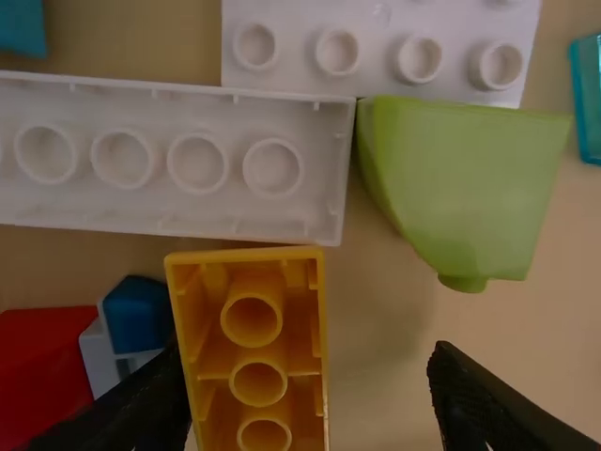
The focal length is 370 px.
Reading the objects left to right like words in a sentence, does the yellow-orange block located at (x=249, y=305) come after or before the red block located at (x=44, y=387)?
After.
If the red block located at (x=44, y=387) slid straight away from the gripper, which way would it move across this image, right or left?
Left.
